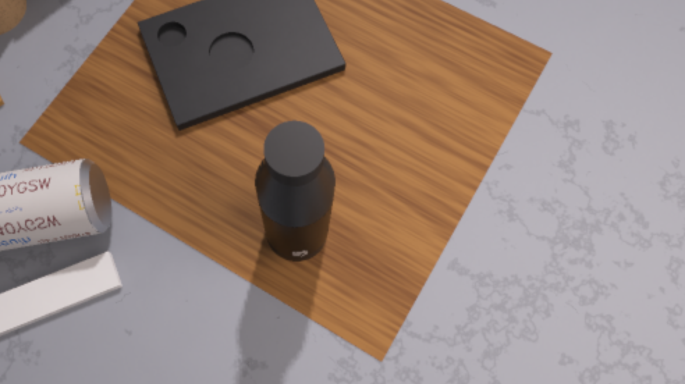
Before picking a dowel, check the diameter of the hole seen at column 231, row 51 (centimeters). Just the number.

3.6

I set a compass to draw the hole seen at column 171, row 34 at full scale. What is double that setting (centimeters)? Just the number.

2.4

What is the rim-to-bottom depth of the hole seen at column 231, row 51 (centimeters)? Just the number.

0.4

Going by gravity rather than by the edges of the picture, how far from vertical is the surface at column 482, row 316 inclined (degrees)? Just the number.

90

